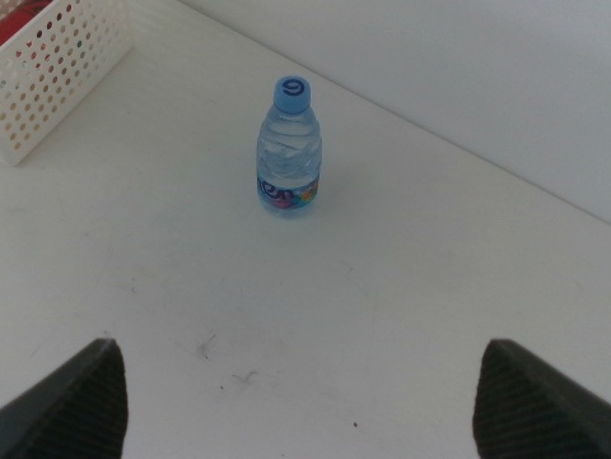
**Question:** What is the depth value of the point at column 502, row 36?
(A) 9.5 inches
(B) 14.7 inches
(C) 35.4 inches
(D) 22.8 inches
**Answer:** D

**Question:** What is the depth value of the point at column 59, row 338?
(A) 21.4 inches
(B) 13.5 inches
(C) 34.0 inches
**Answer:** A

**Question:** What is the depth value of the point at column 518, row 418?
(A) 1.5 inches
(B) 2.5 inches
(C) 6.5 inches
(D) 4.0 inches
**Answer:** D

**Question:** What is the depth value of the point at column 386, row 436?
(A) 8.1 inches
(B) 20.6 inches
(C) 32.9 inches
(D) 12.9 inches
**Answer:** B

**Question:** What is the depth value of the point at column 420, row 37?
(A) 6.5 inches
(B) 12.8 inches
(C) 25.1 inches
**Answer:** C

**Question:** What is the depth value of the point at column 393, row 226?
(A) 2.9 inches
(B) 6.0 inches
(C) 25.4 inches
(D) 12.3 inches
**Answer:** C

